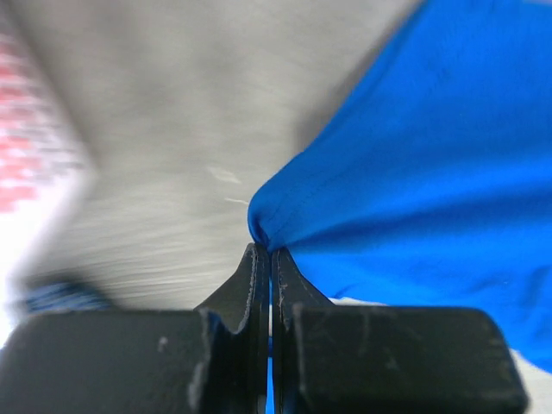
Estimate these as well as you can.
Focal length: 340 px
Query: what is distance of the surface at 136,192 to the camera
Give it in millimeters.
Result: 219
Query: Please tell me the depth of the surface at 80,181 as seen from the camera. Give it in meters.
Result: 0.199
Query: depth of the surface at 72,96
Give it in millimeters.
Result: 194
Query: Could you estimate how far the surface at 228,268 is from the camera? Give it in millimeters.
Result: 233
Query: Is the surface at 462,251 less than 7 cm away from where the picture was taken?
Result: no
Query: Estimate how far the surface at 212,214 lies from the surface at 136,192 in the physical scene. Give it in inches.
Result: 2.1
